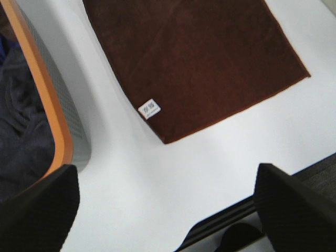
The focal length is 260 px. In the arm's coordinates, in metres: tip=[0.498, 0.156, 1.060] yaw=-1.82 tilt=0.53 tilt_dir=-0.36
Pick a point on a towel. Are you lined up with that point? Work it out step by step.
Towel: pixel (200, 58)
Spot straight below the gripper: (150, 163)
Gap right in the image ≈ 0.089 m
Gap up in the image ≈ 0.197 m
Image right, in the arm's axes = (cos(yaw), sin(yaw)) = (cos(-1.82), sin(-1.82)) = (-0.247, -0.969)
Image up, in the arm's axes = (-sin(yaw), cos(yaw)) = (0.969, -0.247)
Move = gap right × image right + gap up × image up = 0.089 × (-0.247, -0.969) + 0.197 × (0.969, -0.247) = (0.169, -0.135) m
Goal = tip + move = (0.498, 0.156) + (0.169, -0.135) = (0.667, 0.021) m
Distance to move = √(0.169² + (-0.135)²) = 0.216 m
Lined up (within 0.02 m)? 0.216 ≥ 0.02, so no
